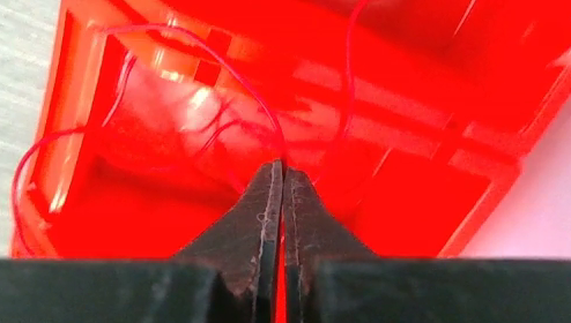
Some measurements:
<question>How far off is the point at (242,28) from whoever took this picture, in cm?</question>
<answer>The z-distance from the camera to the point at (242,28) is 15.8 centimetres.</answer>
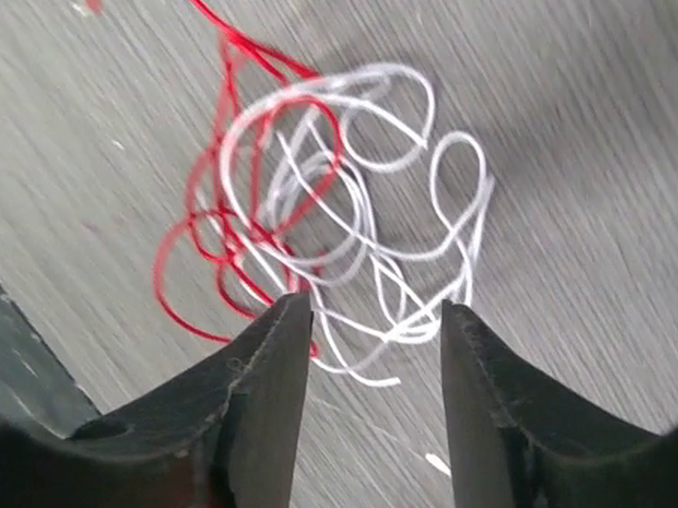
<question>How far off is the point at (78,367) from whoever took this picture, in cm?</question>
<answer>The z-distance from the camera to the point at (78,367) is 32.0 centimetres.</answer>
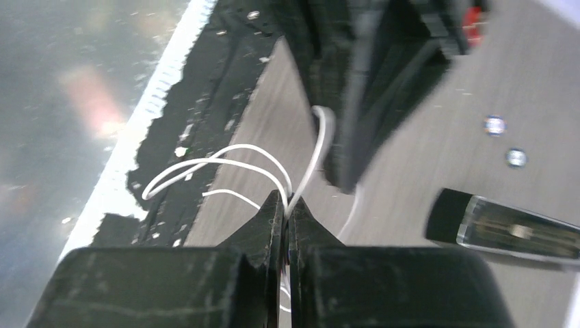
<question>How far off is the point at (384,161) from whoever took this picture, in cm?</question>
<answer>The z-distance from the camera to the point at (384,161) is 47.3 centimetres.</answer>
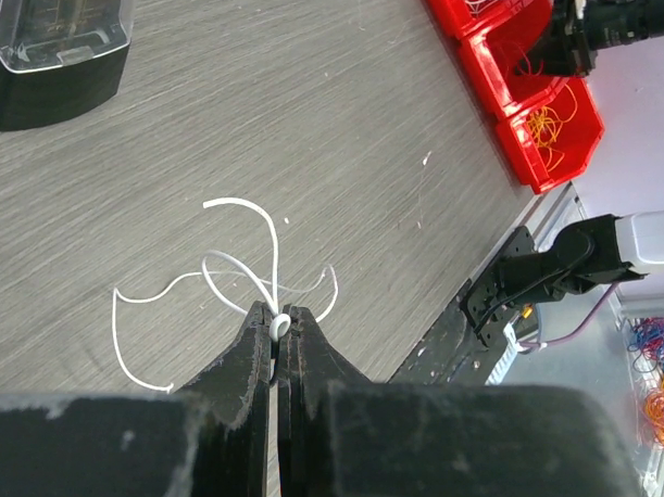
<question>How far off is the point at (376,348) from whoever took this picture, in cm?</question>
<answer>The z-distance from the camera to the point at (376,348) is 46.9 centimetres.</answer>
